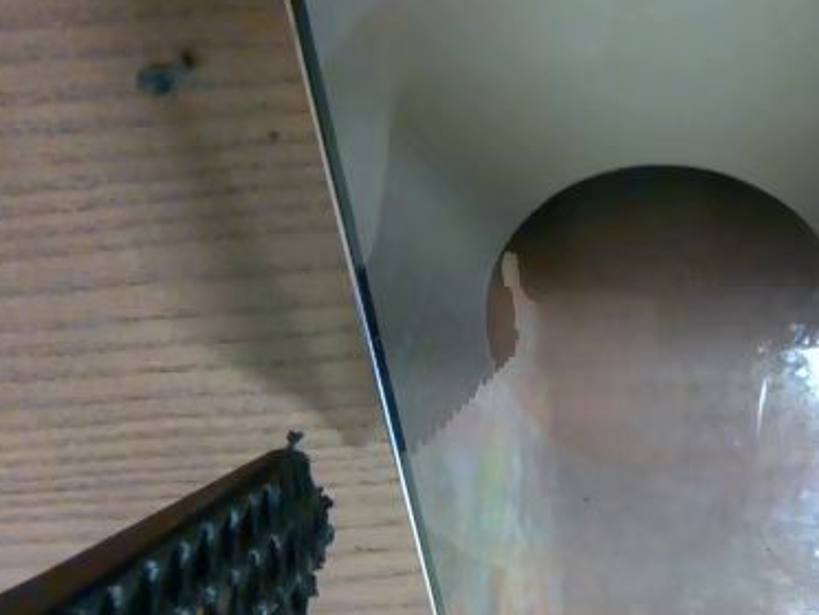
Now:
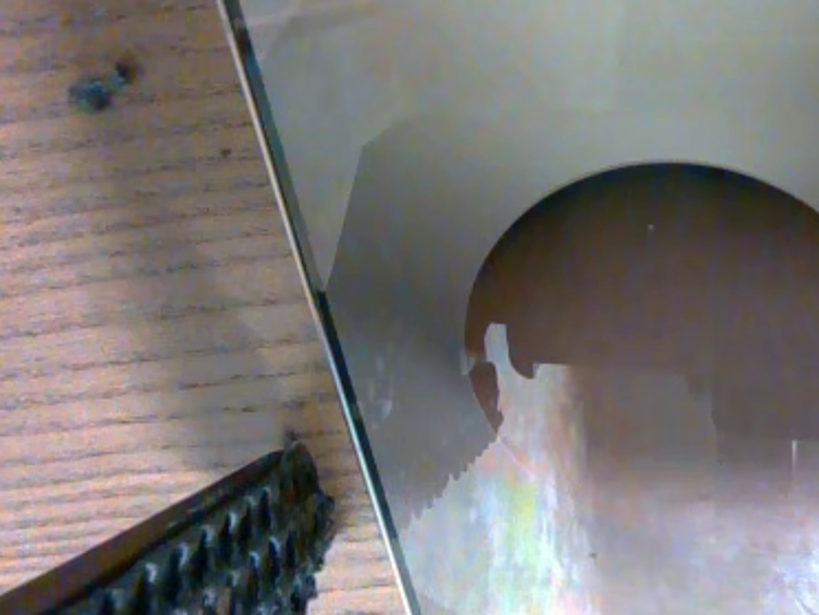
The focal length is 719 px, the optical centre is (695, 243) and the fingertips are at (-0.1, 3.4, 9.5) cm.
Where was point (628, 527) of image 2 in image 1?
[615, 476]
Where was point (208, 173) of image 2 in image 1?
[256, 152]
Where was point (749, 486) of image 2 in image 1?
[725, 442]
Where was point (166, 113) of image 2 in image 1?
[222, 99]
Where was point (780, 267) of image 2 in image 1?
[760, 259]
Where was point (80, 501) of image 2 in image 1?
[117, 441]
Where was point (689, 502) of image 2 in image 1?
[671, 455]
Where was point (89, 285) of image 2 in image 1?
[140, 247]
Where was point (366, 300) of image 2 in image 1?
[398, 276]
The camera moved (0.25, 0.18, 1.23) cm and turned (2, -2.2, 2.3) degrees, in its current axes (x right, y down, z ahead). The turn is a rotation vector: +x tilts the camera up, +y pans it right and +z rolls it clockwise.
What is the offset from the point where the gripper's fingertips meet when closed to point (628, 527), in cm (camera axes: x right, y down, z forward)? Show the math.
Match in image 1: (615, 476)
Lens distortion: small
Corrected for the turn = (615, 476) rotated by (-2, 2.2, -2.3) degrees = (652, 506)
Disparity in x = 652 − 628 = 24 px
Pixels from centre = 652 − 695 = -43 px
Depth = (focal length × move right − pixels from centre × move ahead) ÷ disparity = (719 × 0.25 − (-43) × 1.23) ÷ 24 = (179.75 − (-52.89)) ÷ 24 = 232.64 ÷ 24 = 9.7 cm
Right of the camera = (x − centre x) × depth ÷ focal length = (628 − 695) × 9.7 ÷ 719 = -0.9 cm
Down from the camera = (y − centre y) × depth ÷ focal length = (527 − 243) × 9.7 ÷ 719 = 3.8 cm
From the fingertips = (right, down, depth) − fingertips = (-0.9, 3.8, 9.7) − (-0.1, 3.4, 9.5) = (-0.8, 0.4, 0.2) cm
Would closing now pinch that exact spot? yes
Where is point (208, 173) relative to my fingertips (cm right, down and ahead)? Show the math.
Match in image 1: (256, 152)
Lens distortion: small
Corrected for the turn = (256, 152) rotated by (-2, 2.2, -2.3) degrees = (292, 196)
Disparity in x = 292 − 208 = 84 px
Pixels from centre = 292 − 695 = -403 px
Depth = (focal length × move right − pixels from centre × move ahead) ÷ disparity = (719 × 0.25 − (-403) × 1.23) ÷ 84 = (179.75 − (-495.69)) ÷ 84 = 675.44 ÷ 84 = 8.0 cm
Right of the camera = (x − centre x) × depth ÷ focal length = (208 − 695) × 8.0 ÷ 719 = -5.4 cm
Down from the camera = (y − centre y) × depth ÷ focal length = (173 − 243) × 8.0 ÷ 719 = -0.8 cm
From the fingertips = (right, down, depth) − fingertips = (-5.4, -0.8, 8.0) − (-0.1, 3.4, 9.5) = (-5.3, -4.2, -1.5) cm
Would closing now pinch that exact spot? no
